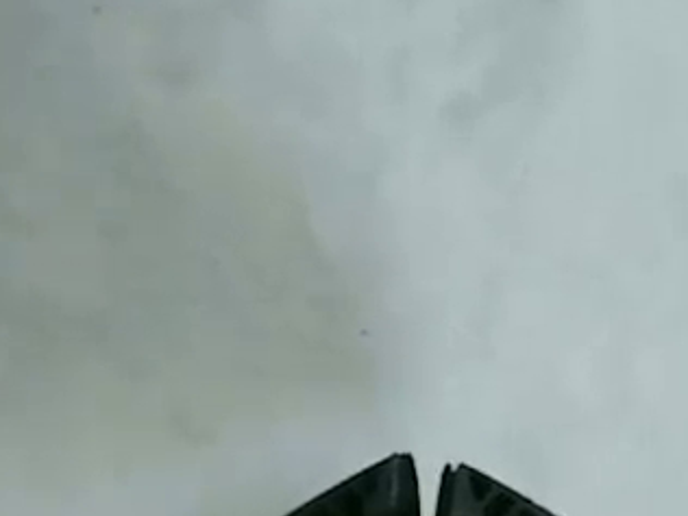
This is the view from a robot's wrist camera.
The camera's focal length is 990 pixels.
Seen from the camera, the surface at (x=295, y=323) lies at a depth of 15 cm.
Looking through the camera, the surface at (x=440, y=7) is about 14 cm away.
The real-world distance between the surface at (x=295, y=323) and the surface at (x=220, y=88) is approximately 3 cm.
The range from the camera to the surface at (x=584, y=29) is 14 cm.
The surface at (x=129, y=255) is at a depth of 15 cm.
The direct distance between the surface at (x=467, y=29) and the surface at (x=220, y=5) works out to 3 cm.
The photo places the surface at (x=220, y=5) at a depth of 14 cm.
